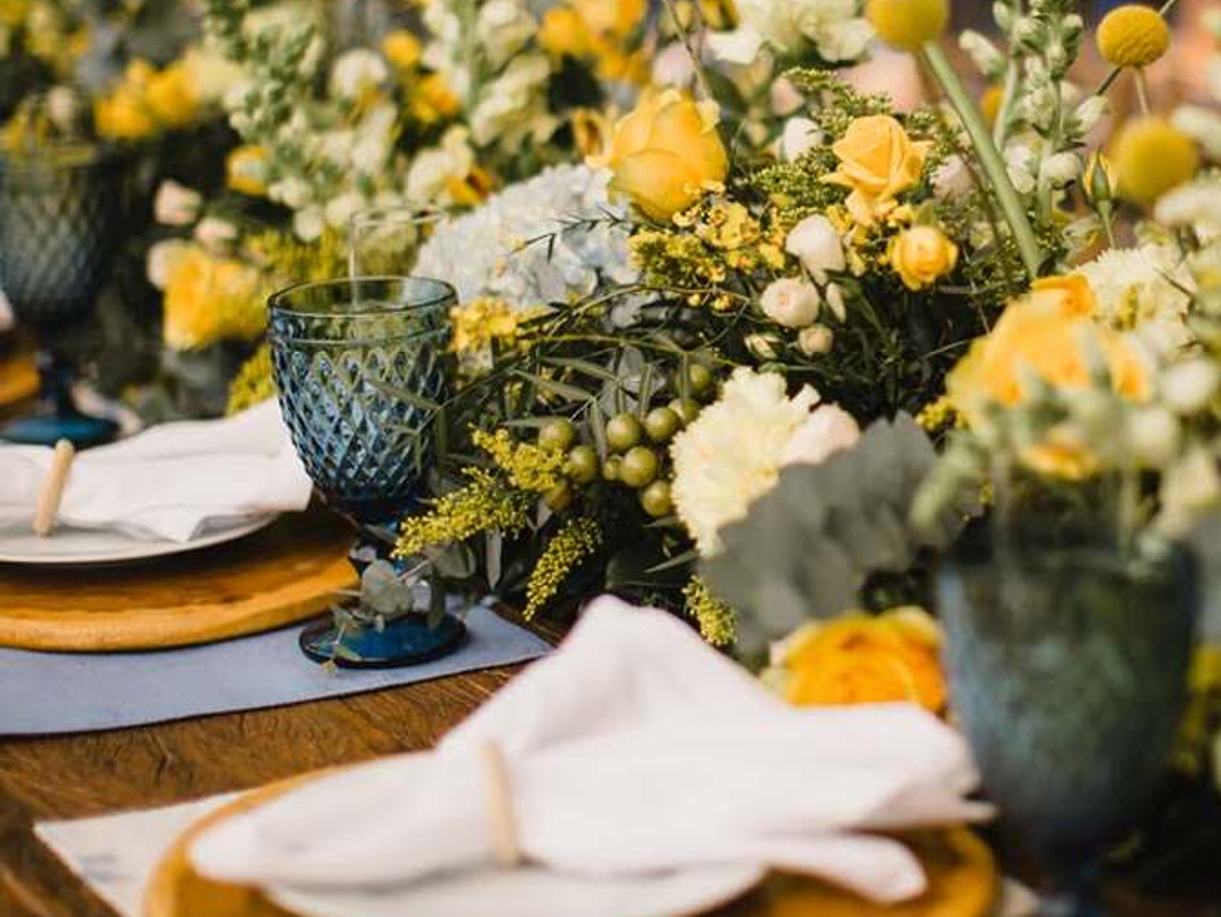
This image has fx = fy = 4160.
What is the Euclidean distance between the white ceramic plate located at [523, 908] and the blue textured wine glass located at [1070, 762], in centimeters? Approx. 22.7 cm
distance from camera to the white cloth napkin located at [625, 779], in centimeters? Approx. 159.4 cm
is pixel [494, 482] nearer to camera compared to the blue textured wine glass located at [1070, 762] No
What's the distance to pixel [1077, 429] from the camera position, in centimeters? Approx. 150.0 cm
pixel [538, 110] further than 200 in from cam No
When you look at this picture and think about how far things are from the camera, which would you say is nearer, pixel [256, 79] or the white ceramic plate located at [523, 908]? The white ceramic plate located at [523, 908]
